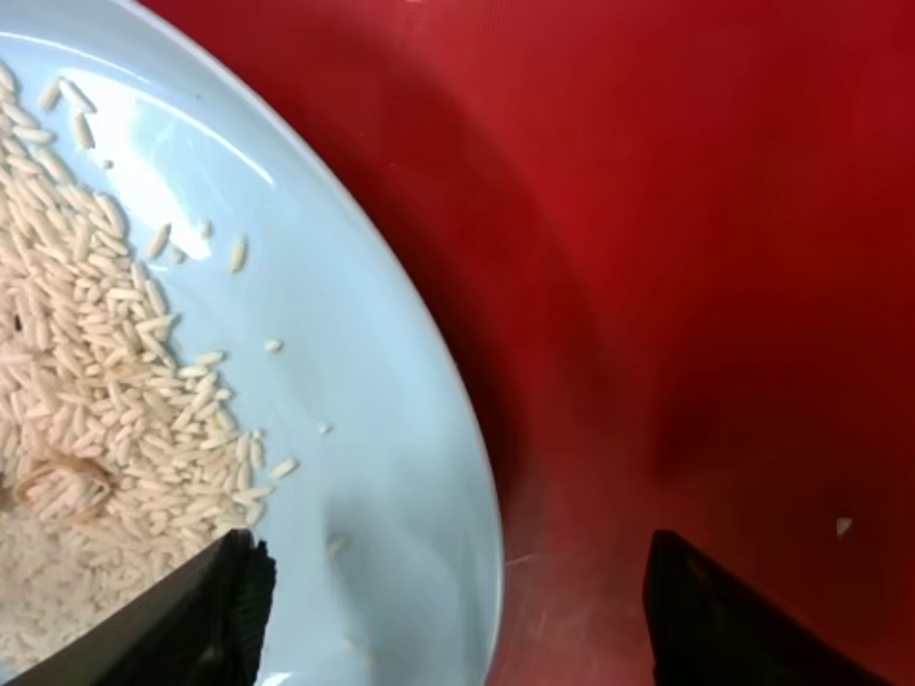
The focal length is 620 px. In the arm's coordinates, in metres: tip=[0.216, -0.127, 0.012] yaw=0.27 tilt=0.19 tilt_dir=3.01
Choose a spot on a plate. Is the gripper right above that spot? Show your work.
Plate: pixel (389, 486)
Going straight down, the gripper lands at: (464, 509)
Gap right in the picture ≈ -0.014 m
Gap up in the picture ≈ 0.002 m
Picture right, in the arm's axes = (cos(yaw), sin(yaw)) = (cos(0.27), sin(0.27)) = (0.964, 0.267)
Picture up, in the arm's axes = (-sin(yaw), cos(yaw)) = (-0.267, 0.964)
Move = gap right * picture right + gap up * picture up = -0.014 * (0.964, 0.267) + 0.002 * (-0.267, 0.964) = (-0.014, -0.002) m
Target = tip + move = (0.216, -0.127) + (-0.014, -0.002) = (0.202, -0.129) m
Distance to move = sqrt((-0.014)^2 + (-0.002)^2) = 0.014 m
Lined up (within 0.02 m)? 0.014 < 0.02, so yes
